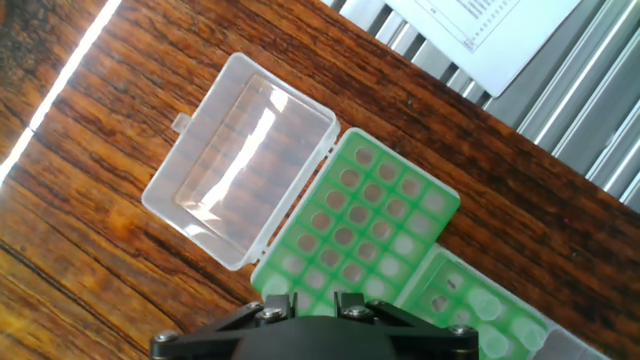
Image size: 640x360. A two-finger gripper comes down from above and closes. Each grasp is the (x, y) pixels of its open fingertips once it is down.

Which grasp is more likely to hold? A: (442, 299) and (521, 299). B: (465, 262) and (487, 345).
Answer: A

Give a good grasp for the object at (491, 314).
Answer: [[460, 299], [502, 306]]

